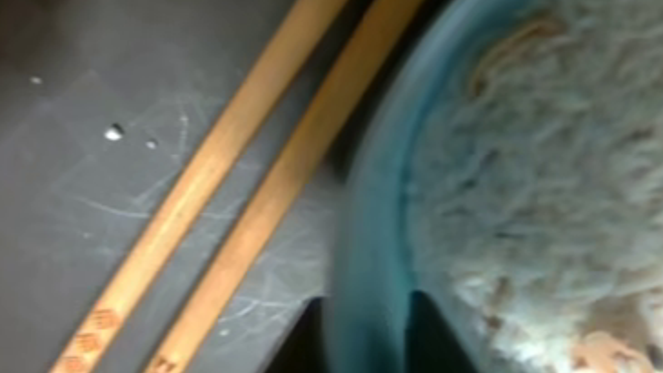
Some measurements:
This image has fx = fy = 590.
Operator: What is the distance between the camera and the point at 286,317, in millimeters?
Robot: The depth is 131mm.
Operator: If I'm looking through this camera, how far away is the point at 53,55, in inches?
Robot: About 4.4in from the camera.
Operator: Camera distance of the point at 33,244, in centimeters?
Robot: Around 12.7cm.
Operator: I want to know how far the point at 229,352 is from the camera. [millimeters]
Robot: 135mm, roughly.
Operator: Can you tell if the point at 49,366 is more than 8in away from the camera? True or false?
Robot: False
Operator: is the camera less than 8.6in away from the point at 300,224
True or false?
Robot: True
